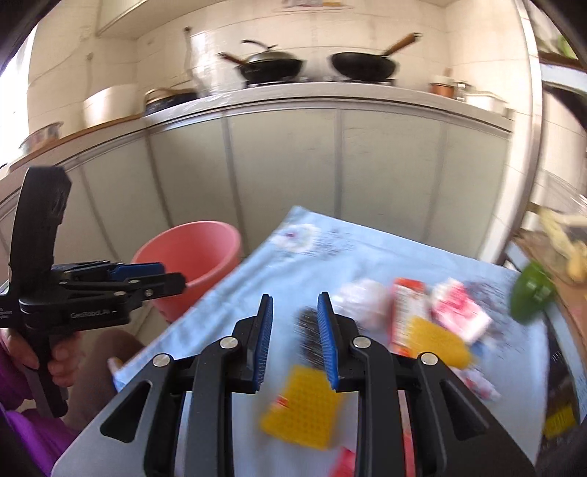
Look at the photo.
From where the picture was taken, the spot at pixel (x=401, y=338) is about 20.6 centimeters away.
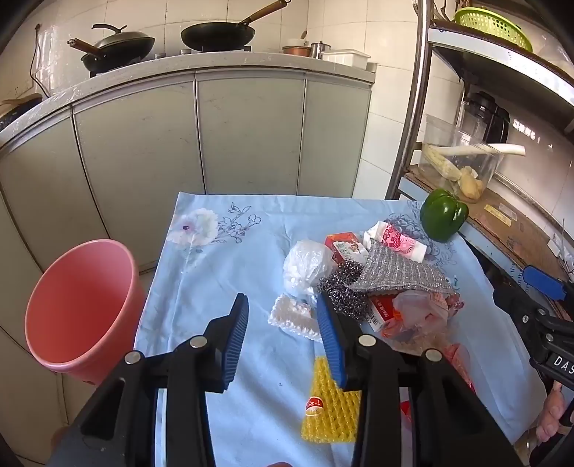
From where the picture was taken, the spot at pixel (x=260, y=79) is about 62.1 centimeters away.
